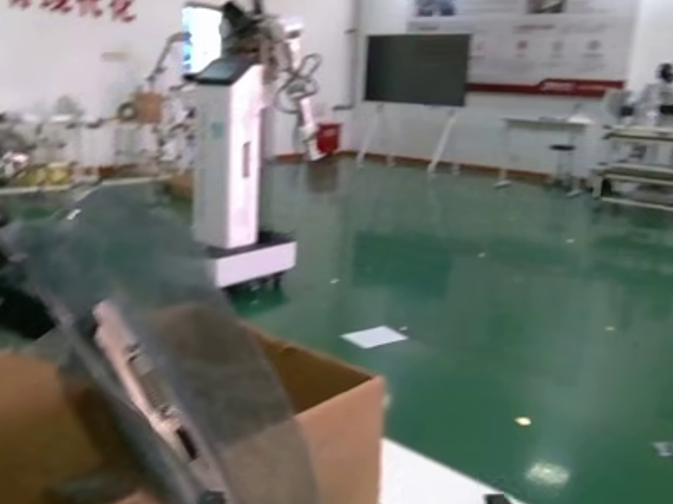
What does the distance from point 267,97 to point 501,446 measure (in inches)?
81.39

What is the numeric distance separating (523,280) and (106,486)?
378.1cm

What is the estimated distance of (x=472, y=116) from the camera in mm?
7563

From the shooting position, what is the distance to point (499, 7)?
23.922 feet

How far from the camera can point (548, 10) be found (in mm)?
7036

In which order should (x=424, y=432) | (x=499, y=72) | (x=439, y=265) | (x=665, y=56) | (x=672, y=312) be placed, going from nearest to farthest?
(x=424, y=432)
(x=672, y=312)
(x=439, y=265)
(x=665, y=56)
(x=499, y=72)

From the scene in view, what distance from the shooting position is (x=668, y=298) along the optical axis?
12.865 ft

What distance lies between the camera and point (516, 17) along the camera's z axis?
721.1cm

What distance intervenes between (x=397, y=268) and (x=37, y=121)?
334.2 cm

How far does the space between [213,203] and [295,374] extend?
279.1 cm

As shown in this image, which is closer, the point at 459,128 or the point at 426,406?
the point at 426,406

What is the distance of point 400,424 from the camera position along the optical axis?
2.198m

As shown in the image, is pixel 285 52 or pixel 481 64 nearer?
pixel 285 52

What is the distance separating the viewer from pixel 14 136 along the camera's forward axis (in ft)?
17.277

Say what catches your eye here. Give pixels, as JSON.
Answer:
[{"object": "bag", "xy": [191, 407]}]

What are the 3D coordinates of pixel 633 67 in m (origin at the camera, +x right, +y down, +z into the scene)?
(2.990, -1.854, 6.671)

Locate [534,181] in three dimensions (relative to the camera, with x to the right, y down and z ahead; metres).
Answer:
(2.187, -0.774, 7.307)

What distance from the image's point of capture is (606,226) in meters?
5.939
